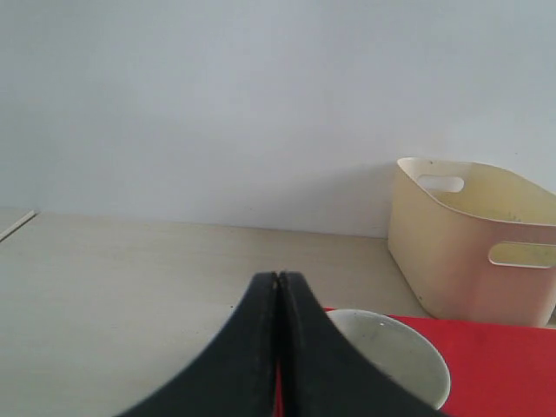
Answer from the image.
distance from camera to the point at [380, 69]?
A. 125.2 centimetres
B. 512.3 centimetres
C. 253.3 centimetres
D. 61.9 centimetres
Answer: D
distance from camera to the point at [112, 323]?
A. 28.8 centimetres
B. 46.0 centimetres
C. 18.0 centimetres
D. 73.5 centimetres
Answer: B
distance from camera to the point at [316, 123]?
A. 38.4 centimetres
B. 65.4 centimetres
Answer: B
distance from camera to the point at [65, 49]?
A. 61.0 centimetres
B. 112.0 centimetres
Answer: A
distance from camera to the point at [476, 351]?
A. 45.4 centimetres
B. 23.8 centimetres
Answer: A
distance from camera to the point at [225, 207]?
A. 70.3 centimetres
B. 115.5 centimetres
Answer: A
